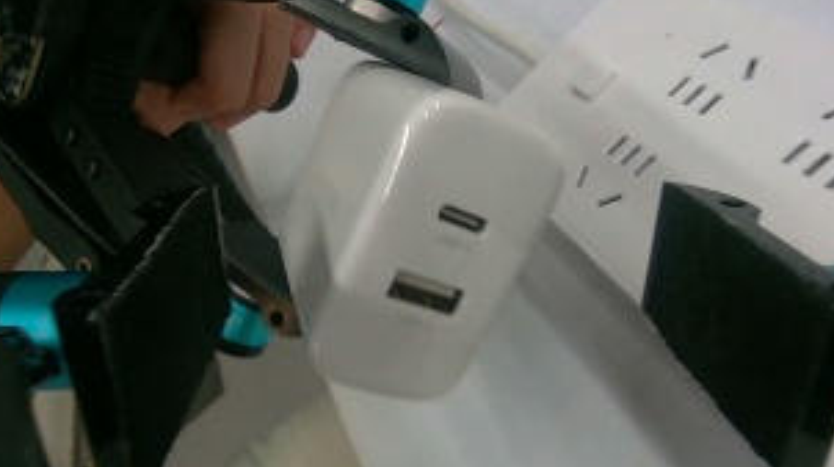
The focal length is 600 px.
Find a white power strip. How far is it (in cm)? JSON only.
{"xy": [691, 95], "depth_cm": 18.0}
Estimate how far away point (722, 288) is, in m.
0.089
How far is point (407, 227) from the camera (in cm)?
8.7
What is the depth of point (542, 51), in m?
0.271
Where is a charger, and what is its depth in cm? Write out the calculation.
Pixel: (426, 192)
Edge pixels: (344, 381), (466, 97)
Apparent span = √((466 - 344)² + (381 - 97)²) = 309 px
Real span ≈ 4.7 cm
Distance = focal length × real span / apparent span = 600 × 4.7 / 309 = 9.1 cm
